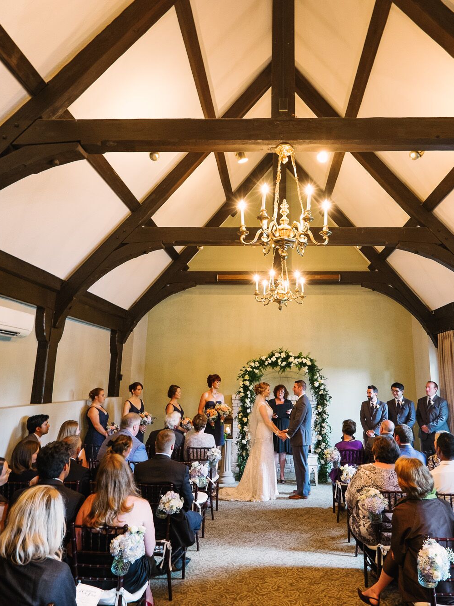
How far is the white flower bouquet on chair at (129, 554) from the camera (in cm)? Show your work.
Opposite edges: (128, 526), (127, 571)
Real span ≈ 26.1 cm
Apparent span = √((128 − 127)² + (571 − 526)²) = 45 px
Focal length ≈ 430 px
Depth = focal length × real span ÷ apparent span = 430 × 26.1 ÷ 45 = 249.4 cm
